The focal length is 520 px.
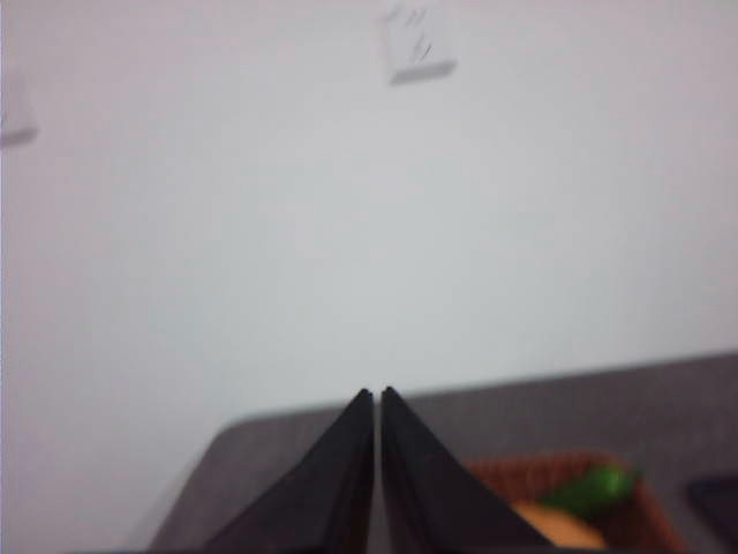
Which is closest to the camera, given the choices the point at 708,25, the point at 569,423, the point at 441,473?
the point at 441,473

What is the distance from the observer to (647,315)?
0.77 m

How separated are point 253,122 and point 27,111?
0.30 metres

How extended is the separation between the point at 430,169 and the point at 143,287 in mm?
444

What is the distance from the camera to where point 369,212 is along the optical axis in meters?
0.74

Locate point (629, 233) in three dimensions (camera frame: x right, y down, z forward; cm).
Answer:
(35.8, -6.3, 75.0)

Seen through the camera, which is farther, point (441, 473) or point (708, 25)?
point (708, 25)

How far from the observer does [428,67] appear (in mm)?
703

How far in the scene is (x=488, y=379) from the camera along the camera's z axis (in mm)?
785

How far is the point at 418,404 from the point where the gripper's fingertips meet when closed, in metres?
0.66

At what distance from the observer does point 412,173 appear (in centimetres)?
73.2

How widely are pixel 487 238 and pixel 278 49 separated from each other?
1.259 ft

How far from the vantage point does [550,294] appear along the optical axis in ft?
2.50

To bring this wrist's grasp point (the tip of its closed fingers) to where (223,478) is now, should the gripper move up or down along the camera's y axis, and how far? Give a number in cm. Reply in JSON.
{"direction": "down", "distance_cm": 22.2}

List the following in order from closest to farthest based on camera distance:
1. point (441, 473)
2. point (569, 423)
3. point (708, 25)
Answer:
point (441, 473) → point (569, 423) → point (708, 25)

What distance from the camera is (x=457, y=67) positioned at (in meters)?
0.71

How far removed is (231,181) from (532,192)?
42.1 cm

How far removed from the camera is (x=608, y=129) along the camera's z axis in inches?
28.55

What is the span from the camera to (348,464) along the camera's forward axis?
0.09 m

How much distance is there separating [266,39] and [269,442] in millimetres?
543

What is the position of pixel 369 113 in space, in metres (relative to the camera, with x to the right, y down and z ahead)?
(-0.011, -0.224, 0.717)

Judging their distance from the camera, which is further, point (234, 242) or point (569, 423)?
point (234, 242)

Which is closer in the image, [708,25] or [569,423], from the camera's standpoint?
[569,423]

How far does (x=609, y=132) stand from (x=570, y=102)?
0.07 meters

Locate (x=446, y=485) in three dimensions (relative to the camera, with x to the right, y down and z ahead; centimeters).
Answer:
(1.1, 3.2, 8.0)

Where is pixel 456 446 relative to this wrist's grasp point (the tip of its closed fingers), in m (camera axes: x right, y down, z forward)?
(0.095, 0.177, 0.520)

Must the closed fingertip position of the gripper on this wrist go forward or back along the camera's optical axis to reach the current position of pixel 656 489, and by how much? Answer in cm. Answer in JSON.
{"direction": "forward", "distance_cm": 39.5}
